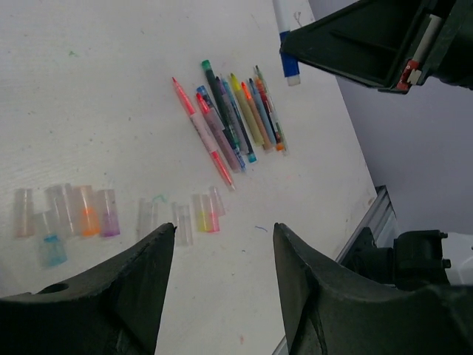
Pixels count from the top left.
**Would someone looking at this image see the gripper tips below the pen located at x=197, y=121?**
yes

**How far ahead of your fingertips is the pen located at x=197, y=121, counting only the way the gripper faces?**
roughly 185 mm

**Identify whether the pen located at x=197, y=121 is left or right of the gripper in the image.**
left

